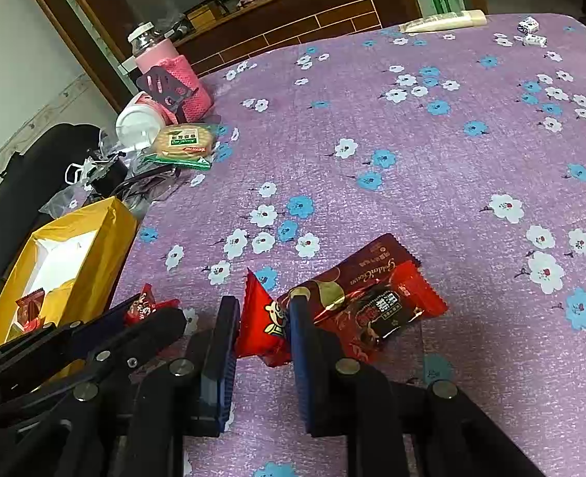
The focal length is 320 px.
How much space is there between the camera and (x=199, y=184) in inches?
12.94

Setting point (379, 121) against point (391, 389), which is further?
point (379, 121)

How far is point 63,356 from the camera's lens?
0.13 metres

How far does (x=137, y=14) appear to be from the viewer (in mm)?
1112

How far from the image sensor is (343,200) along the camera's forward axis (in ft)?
0.76

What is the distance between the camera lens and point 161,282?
0.25 metres

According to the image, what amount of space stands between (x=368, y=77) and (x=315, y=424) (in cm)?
36.5

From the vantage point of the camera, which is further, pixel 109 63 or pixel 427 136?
pixel 109 63

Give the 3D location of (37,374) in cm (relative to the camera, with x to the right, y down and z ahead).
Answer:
(-13.1, 7.4, 11.5)

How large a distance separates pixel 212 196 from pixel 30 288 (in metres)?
0.33

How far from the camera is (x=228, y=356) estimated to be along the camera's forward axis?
8.7 cm

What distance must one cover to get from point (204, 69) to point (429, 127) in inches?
44.91

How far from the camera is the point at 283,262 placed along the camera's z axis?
0.22 meters

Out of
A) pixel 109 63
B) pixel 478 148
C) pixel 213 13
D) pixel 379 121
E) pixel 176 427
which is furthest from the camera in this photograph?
pixel 109 63

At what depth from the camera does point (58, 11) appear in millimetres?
943

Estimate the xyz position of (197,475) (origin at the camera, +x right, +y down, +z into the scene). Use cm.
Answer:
(-4.9, 13.5, 13.7)

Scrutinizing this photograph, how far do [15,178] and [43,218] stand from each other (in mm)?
238

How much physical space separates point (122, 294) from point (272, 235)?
150 mm

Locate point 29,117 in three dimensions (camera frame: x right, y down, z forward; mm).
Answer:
(-1321, -598, 1104)

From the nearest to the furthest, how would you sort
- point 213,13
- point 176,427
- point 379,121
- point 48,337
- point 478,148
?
point 176,427
point 48,337
point 478,148
point 379,121
point 213,13

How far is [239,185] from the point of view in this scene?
0.959 ft

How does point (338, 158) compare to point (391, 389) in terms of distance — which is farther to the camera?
point (338, 158)

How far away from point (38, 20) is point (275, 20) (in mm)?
1436
